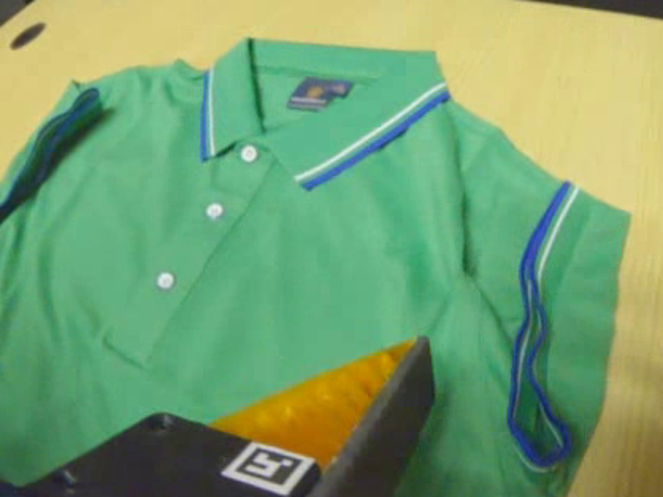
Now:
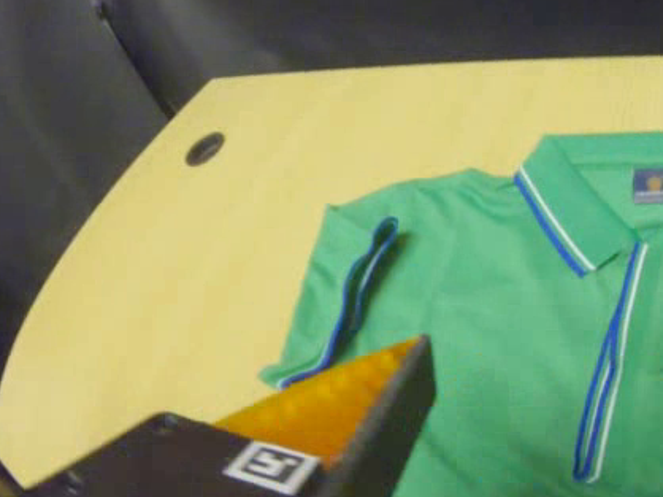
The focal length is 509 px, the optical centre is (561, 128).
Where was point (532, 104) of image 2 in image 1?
[270, 16]
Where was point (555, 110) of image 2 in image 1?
[284, 23]
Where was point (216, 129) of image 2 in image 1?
[42, 20]
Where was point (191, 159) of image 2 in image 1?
[15, 44]
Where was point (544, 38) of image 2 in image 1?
out of view
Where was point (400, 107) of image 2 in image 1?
[171, 12]
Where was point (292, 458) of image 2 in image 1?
on the gripper
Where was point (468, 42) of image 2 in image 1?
out of view
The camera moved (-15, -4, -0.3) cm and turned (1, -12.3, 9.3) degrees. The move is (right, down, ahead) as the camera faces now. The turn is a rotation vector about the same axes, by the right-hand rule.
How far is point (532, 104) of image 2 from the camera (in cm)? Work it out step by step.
In image 1: (270, 16)
Lens distortion: too large to triangulate
Depth by eye ≈ 40.8 cm
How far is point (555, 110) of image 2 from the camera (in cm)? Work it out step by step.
In image 1: (284, 23)
Lens distortion: too large to triangulate
Depth by eye ≈ 39.7 cm
